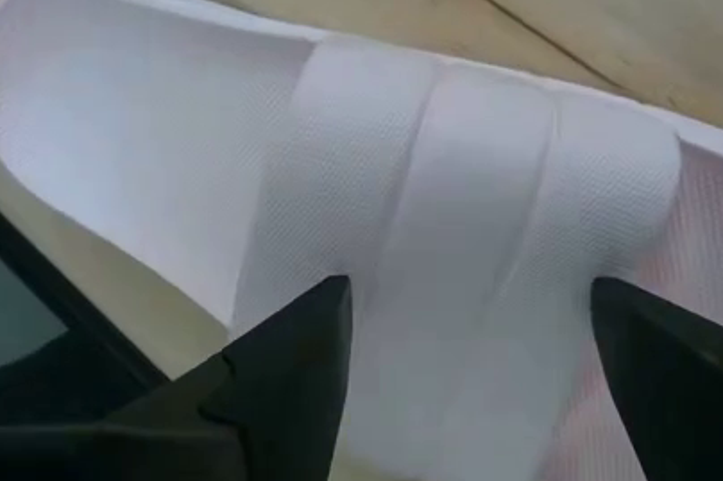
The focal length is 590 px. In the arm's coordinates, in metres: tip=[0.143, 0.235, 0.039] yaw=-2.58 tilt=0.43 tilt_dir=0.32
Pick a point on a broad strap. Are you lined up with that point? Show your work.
Broad strap: pixel (455, 222)
Where the gripper would land: (511, 277)
Gap right in the image ≈ -0.011 m
Gap up in the image ≈ 0.011 m
Image right, in the arm's axes = (cos(yaw), sin(yaw)) = (cos(-2.58), sin(-2.58)) = (-0.846, -0.533)
Image up, in the arm's axes = (-sin(yaw), cos(yaw)) = (0.533, -0.846)
Move = gap right * image right + gap up * image up = -0.011 * (-0.846, -0.533) + 0.011 * (0.533, -0.846) = (0.015, -0.003) m
Goal = tip + move = (0.143, 0.235) + (0.015, -0.003) = (0.158, 0.232) m
Distance to move = sqrt(0.015^2 + (-0.003)^2) = 0.015 m
Lined up (within 0.02 m)? 0.015 < 0.02, so yes
